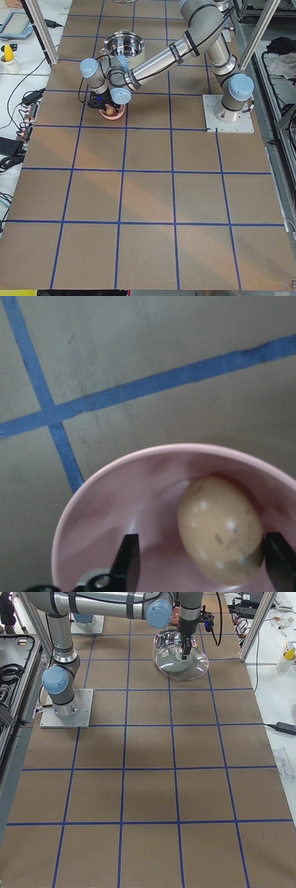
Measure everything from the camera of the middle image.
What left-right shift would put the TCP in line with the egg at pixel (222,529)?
right 0.3 inches
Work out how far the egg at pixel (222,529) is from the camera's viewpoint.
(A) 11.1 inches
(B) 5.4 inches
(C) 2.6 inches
B
